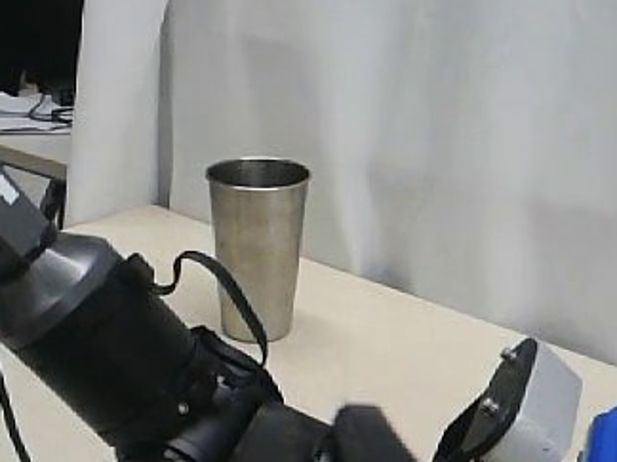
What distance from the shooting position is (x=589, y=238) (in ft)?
2.61

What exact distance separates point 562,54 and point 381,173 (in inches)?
8.41

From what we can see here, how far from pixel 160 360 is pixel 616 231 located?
0.51m

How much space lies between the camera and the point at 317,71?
2.953ft

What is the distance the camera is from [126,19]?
0.97 m

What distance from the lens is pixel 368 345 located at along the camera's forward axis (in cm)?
81.5

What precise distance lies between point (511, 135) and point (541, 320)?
0.554 ft

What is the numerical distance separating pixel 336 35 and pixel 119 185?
33.5 cm

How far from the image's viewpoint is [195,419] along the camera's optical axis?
15.19 inches

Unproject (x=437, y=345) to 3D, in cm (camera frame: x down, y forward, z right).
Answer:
(10.0, 82.1, 11.2)

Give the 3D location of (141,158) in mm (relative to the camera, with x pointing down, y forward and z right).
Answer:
(-83, 1074, -191)

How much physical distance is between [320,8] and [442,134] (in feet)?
0.54

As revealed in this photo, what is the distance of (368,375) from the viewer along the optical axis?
76.5 centimetres

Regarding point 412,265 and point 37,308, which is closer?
point 37,308

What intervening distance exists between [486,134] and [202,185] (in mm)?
355

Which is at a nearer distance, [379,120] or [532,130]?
[532,130]

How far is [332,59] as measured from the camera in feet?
2.91

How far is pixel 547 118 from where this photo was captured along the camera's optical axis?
0.79m

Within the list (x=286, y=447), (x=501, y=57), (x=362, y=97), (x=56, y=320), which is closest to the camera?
(x=286, y=447)

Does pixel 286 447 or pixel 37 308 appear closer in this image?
pixel 286 447

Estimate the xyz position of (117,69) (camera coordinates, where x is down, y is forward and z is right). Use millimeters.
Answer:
(-171, 991, -202)

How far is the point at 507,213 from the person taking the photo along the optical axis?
2.743ft

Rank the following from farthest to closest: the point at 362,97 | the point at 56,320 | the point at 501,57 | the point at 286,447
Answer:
the point at 362,97 > the point at 501,57 > the point at 56,320 > the point at 286,447
